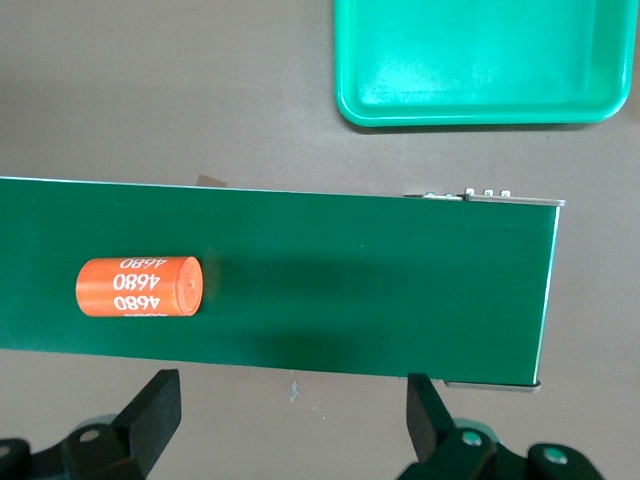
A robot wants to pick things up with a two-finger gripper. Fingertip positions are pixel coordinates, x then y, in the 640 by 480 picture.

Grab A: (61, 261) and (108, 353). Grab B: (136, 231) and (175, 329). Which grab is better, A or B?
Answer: B

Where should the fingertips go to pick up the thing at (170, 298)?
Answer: [[143, 242], [148, 321]]

